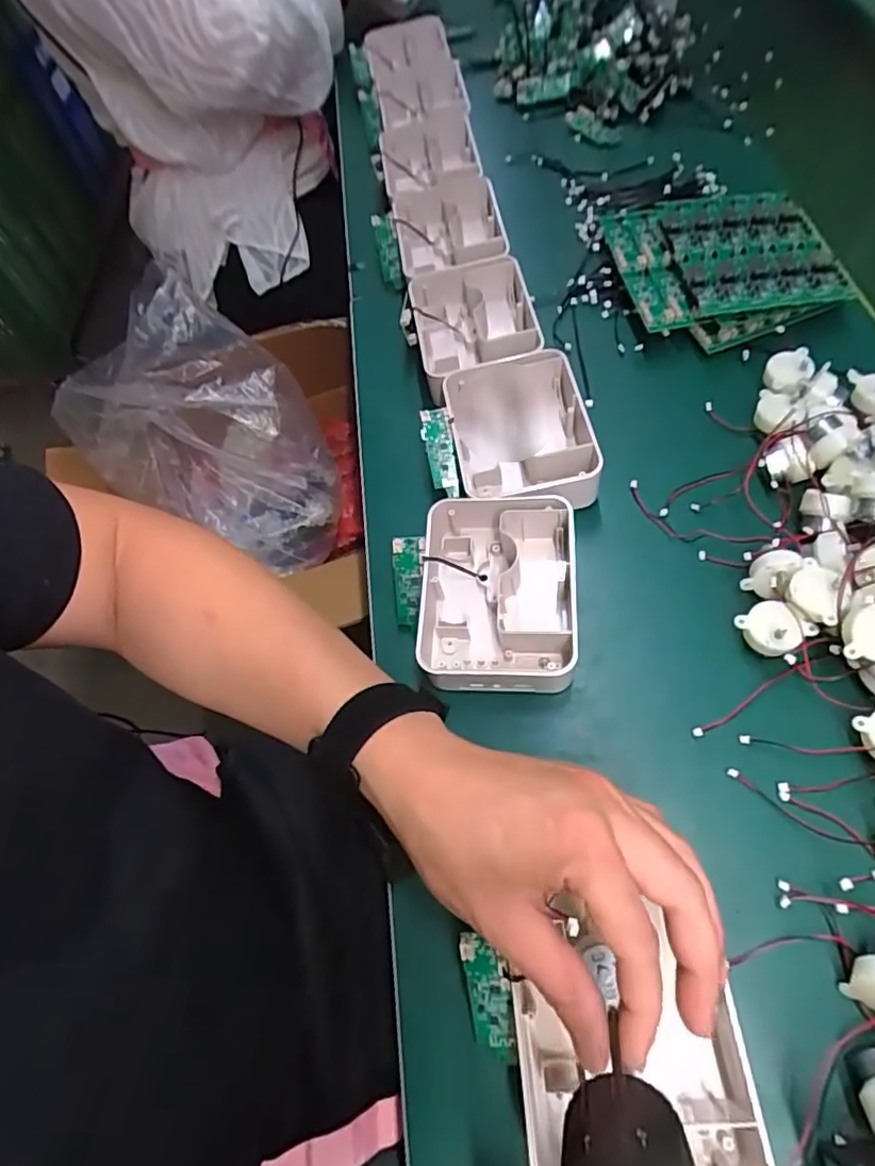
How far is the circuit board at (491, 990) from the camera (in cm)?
29.8
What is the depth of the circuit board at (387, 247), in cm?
59.7
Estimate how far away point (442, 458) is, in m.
0.463
